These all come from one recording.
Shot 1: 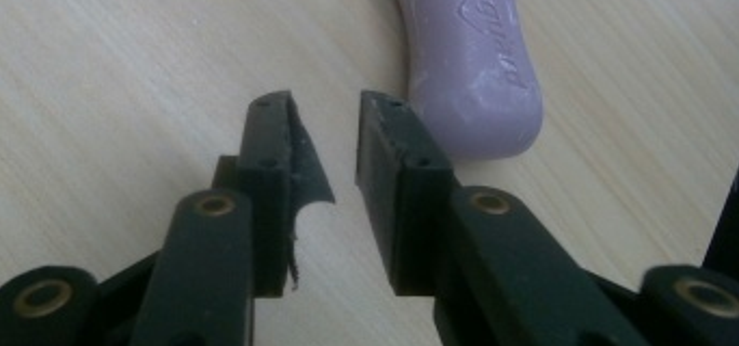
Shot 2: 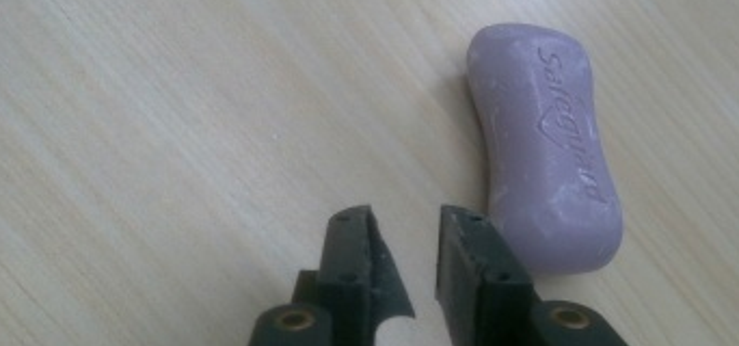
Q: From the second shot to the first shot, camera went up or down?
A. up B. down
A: B.
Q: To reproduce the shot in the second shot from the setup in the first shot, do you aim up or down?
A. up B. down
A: A.
